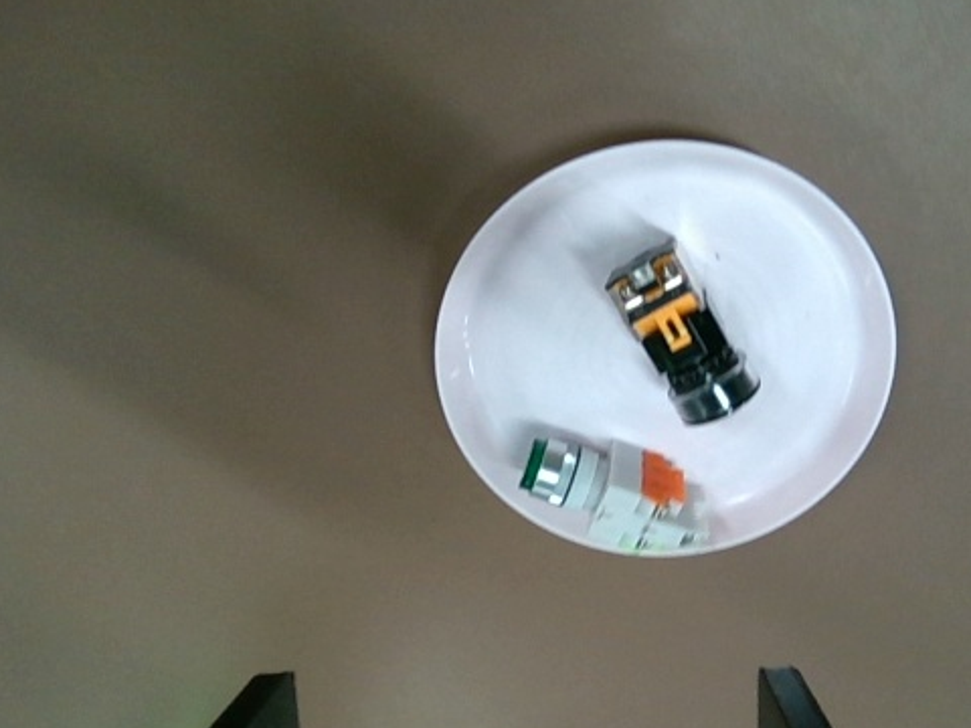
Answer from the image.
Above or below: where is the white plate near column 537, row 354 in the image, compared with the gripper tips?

above

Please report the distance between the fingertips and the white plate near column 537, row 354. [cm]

18

